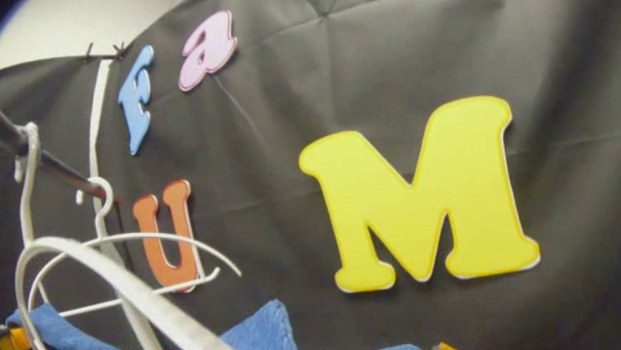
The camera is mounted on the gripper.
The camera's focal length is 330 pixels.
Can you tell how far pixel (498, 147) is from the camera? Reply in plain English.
I'd estimate 40.3 centimetres.
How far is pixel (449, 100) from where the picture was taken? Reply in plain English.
45.5 centimetres or so.
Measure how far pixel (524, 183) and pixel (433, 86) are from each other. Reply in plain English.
Estimated: 22.6 centimetres.
